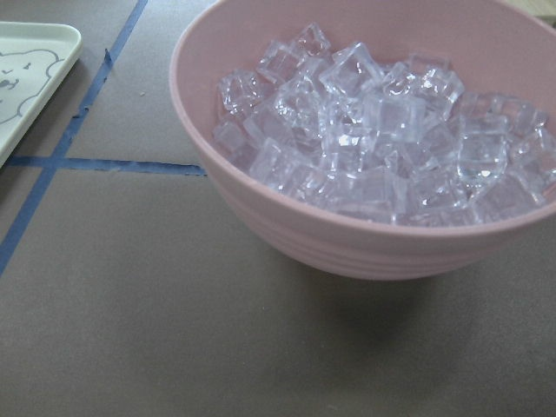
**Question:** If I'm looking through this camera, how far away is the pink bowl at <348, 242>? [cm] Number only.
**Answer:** 14.2

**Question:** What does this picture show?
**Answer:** A pink bowl full of clear, ice-like cubes sits on a grey-brown surface marked with blue tape, with part of a white tray at the left edge.

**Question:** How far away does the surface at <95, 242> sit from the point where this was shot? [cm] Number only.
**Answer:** 24.0

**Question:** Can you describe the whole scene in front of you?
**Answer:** I see a grey-brown surface with strips of blue tape crossing on the left side. A pink bowl filled with clear, shiny cubes that look like ice takes up the upper right. At the upper left, part of a white tray with a line-drawn cartoon face is visible.

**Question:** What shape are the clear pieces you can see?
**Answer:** Roughly cube-shaped.

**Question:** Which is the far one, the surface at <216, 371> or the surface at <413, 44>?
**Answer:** surface at <413, 44>

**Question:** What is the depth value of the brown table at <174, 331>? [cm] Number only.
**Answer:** 20.8

